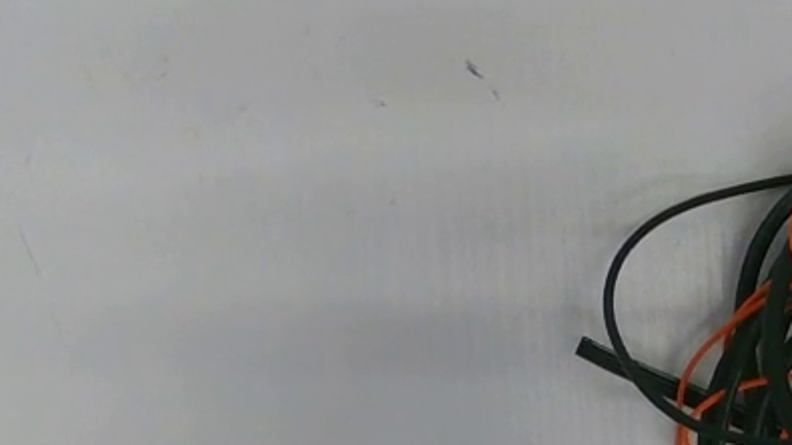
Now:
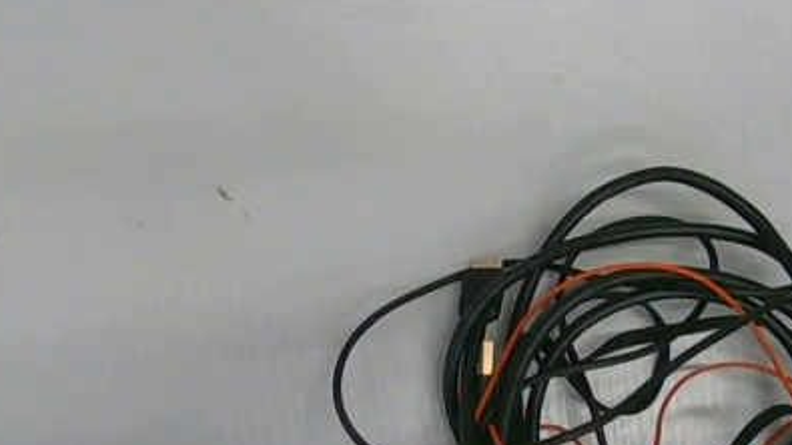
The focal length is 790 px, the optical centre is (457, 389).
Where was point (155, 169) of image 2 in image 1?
[401, 40]
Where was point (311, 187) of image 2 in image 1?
[572, 62]
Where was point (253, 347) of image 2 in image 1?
[493, 247]
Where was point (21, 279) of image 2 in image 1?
[264, 161]
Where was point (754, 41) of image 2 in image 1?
out of view
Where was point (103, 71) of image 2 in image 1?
out of view
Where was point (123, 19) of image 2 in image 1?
out of view
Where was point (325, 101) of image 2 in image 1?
out of view
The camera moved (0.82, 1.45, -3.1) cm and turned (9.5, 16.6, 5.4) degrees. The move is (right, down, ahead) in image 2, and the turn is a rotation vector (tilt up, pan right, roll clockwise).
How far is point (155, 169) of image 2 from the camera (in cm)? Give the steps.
Match in image 1: (401, 40)
Lens distortion: small
Without the rotation = (401, 40) rotated by (-9.5, -16.6, -5.4) degrees = (142, 187)
Parallax in y = 187 - 169 = 18 px
Pixels from centre = 187 - 389 = -202 px
Depth = (focal length * move down - pixels from centre * move ahead) / parallax = (790 * 1.45 - (-202) * (-3.1)) / 18 = (1145.5 - 626.2) / 18 = 519.3 / 18 = 28.8 cm
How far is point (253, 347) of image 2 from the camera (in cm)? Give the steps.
Match in image 1: (493, 247)
Lens distortion: small
Without the rotation = (493, 247) rotated by (-9.5, -16.6, -5.4) degrees = (254, 386)
Parallax in y = 386 - 347 = 39 px
Pixels from centre = 386 - 389 = -3 px
Depth = (focal length * move down - pixels from centre * move ahead) / parallax = (790 * 1.45 - (-3) * (-3.1)) / 39 = (1145.5 - 9.3) / 39 = 1136.2 / 39 = 29.1 cm
